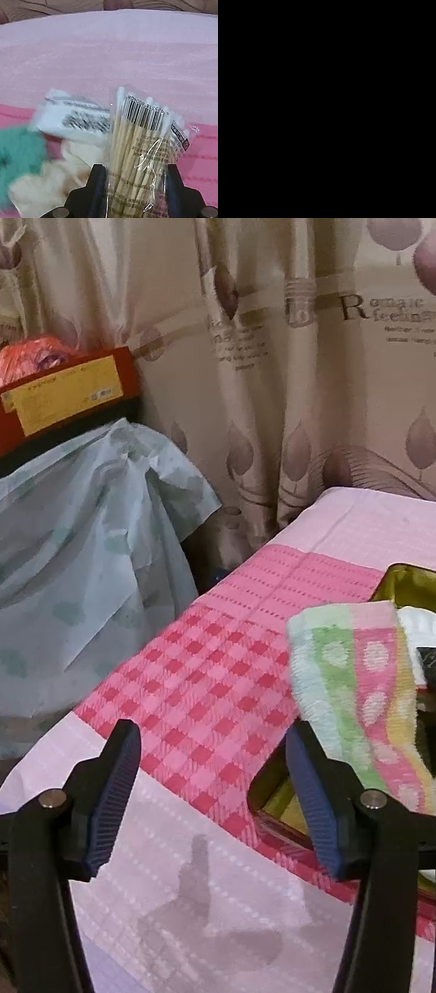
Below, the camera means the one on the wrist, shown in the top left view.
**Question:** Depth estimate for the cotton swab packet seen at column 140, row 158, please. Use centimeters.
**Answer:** around 10.9 cm

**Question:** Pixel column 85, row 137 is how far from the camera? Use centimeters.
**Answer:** around 17.0 cm

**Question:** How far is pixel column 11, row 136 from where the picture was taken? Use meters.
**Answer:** around 0.178 m

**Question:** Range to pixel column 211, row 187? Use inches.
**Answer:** around 5.6 in

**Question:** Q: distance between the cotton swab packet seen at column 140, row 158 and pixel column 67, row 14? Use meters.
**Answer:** around 0.331 m

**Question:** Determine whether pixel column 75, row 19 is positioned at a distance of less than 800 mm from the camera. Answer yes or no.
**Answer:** yes

